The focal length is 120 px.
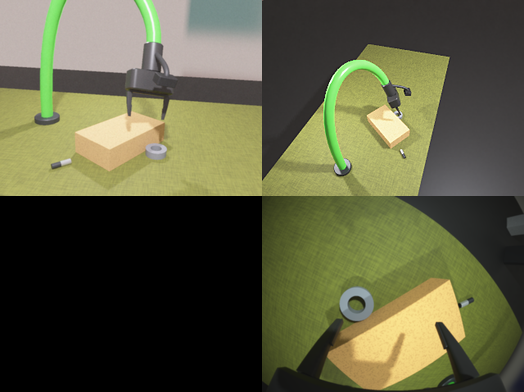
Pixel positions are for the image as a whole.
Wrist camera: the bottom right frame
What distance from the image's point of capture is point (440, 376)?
31.4 cm

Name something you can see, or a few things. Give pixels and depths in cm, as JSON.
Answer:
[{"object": "battery", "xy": [466, 302], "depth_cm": 25.9}, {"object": "box", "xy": [398, 336], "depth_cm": 17.6}]

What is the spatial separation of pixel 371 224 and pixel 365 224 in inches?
0.43

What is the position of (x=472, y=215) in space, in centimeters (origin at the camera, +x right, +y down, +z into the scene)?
(99.6, -98.6, 102.3)

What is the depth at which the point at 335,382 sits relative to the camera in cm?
23.6

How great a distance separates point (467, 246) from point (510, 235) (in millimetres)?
1599

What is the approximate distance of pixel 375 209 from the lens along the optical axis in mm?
191

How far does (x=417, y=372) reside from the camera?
284mm

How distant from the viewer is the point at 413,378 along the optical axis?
0.286 m

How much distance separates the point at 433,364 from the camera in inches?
11.47

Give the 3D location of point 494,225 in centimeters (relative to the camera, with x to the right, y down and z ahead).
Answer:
(157.5, -105.9, 114.0)

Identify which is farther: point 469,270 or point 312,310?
point 469,270

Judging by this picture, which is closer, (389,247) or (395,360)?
(395,360)

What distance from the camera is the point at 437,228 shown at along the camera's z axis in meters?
0.224

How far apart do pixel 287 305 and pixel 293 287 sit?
1.75 inches

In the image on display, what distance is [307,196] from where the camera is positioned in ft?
0.486

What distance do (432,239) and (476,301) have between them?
219mm

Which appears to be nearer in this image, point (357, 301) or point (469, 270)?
point (357, 301)
